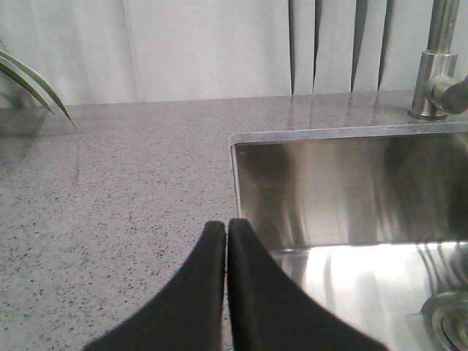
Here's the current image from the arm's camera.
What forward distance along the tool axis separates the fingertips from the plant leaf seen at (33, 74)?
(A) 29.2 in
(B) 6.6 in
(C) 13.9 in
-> C
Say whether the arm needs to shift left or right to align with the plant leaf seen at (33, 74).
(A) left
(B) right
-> A
